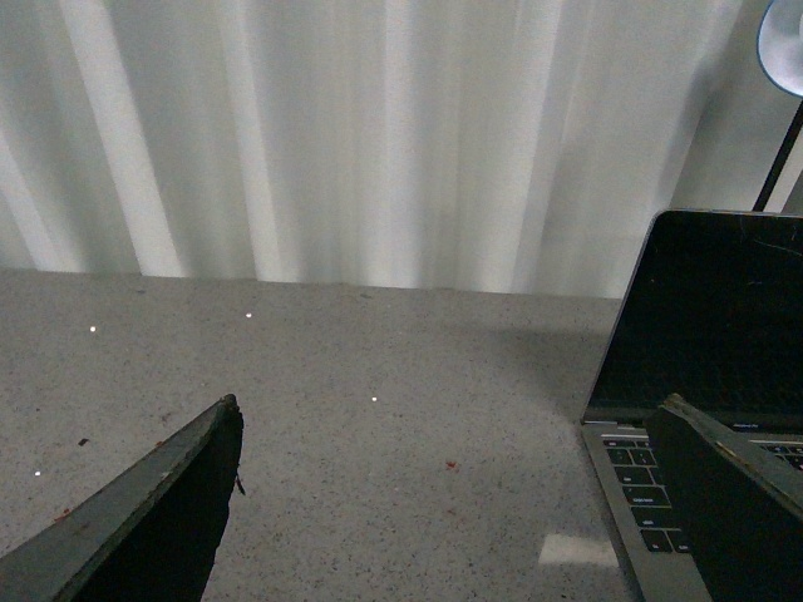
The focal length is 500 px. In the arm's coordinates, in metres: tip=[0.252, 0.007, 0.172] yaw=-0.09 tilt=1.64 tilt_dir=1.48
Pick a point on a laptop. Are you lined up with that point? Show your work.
Laptop: pixel (703, 340)
Where the gripper would land if lowered straight down: below the picture
Error right in the picture ≈ 0.224 m
Error up in the picture ≈ 0.244 m
Picture right, in the arm's axes = (cos(yaw), sin(yaw)) = (cos(-0.09), sin(-0.09)) = (0.996, -0.090)
Picture up, in the arm's axes = (-sin(yaw), cos(yaw)) = (0.090, 0.996)
Move = error right * picture right + error up * picture up = 0.224 * (0.996, -0.090) + 0.244 * (0.090, 0.996) = (0.245, 0.223) m
Goal = tip + move = (0.252, 0.007) + (0.245, 0.223) = (0.497, 0.230) m
Distance to move = sqrt(0.245^2 + 0.223^2) = 0.331 m
Lined up (within 0.02 m)? 0.331 >= 0.02, so no
